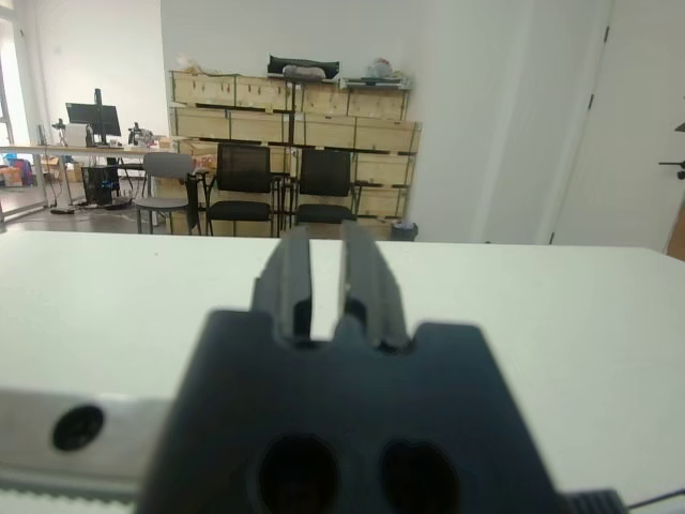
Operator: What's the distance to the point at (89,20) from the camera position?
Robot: around 3.059 metres
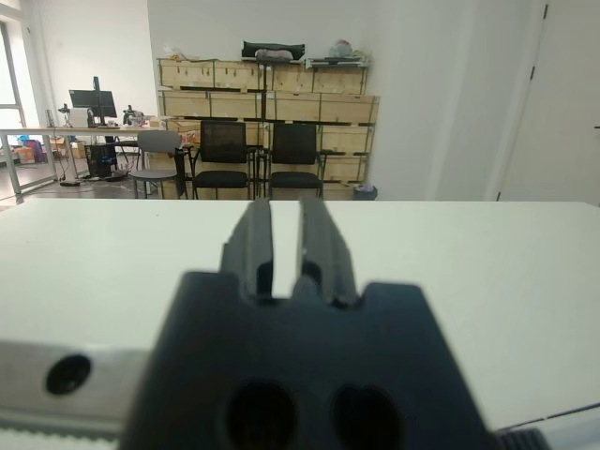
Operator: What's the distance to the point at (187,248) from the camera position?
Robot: around 0.429 metres
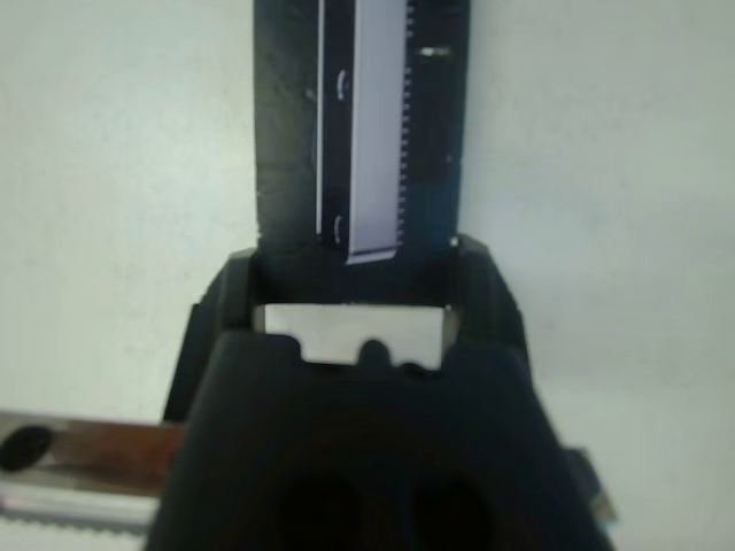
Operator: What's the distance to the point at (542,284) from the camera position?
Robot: around 0.118 metres
